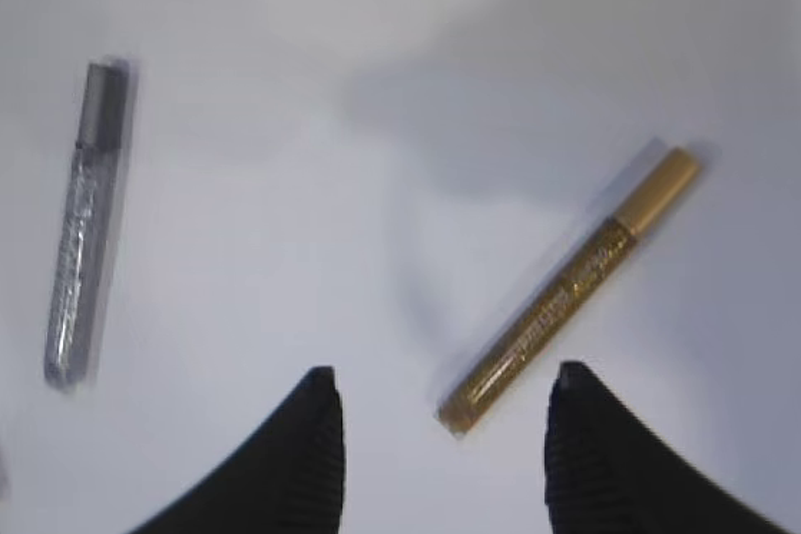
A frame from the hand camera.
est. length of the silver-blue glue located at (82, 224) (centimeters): 13.1
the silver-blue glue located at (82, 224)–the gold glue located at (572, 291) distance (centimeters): 19.2
